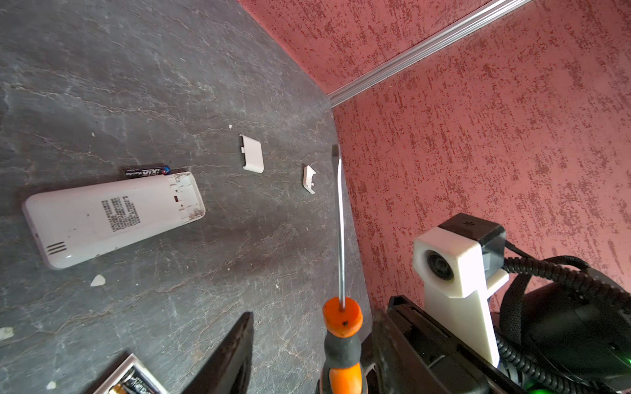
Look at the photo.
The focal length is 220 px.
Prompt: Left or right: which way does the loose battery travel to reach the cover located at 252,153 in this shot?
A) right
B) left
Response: A

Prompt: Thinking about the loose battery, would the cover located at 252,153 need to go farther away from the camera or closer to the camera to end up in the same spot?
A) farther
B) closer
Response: B

